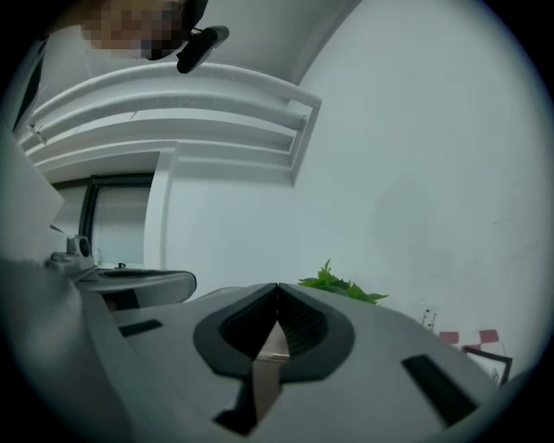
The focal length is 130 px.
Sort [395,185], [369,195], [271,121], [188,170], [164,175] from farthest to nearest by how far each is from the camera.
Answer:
[271,121] → [188,170] → [164,175] → [369,195] → [395,185]

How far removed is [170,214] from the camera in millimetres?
644

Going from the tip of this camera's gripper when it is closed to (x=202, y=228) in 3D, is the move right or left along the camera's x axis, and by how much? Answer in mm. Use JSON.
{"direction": "left", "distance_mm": 428}

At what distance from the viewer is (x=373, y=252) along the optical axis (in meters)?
0.429

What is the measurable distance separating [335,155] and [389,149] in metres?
0.307

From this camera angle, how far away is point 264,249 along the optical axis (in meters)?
0.809

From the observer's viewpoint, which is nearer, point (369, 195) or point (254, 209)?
point (369, 195)

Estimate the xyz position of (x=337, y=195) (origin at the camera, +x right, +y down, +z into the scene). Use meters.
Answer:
(0.307, -0.108, 0.632)

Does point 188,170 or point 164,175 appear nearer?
point 164,175

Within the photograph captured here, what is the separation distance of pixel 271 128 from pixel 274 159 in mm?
292

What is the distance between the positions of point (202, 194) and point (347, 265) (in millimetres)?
896

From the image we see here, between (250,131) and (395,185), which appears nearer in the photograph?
(395,185)

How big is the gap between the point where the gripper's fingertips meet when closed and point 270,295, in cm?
1.9

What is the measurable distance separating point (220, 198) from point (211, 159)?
1.062 ft

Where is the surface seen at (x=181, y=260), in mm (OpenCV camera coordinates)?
(-521, 244, 601)

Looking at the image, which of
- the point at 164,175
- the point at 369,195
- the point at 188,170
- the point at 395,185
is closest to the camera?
the point at 395,185

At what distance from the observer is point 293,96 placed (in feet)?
2.260

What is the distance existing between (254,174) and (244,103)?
517mm

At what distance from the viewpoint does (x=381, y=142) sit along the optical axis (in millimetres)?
398

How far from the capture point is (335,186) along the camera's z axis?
2.108 feet

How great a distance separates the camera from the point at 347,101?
52.9cm

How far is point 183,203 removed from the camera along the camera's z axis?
0.694 metres

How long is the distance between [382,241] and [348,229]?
0.167 meters

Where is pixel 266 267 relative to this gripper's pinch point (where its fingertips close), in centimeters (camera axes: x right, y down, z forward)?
(-6.1, 26.6, 66.9)

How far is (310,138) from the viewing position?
0.862 m

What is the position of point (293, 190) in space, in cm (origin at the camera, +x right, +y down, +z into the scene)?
(13.5, -20.6, 104.5)

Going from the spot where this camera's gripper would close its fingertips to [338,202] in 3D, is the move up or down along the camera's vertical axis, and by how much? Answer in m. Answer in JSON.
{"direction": "up", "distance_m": 0.120}
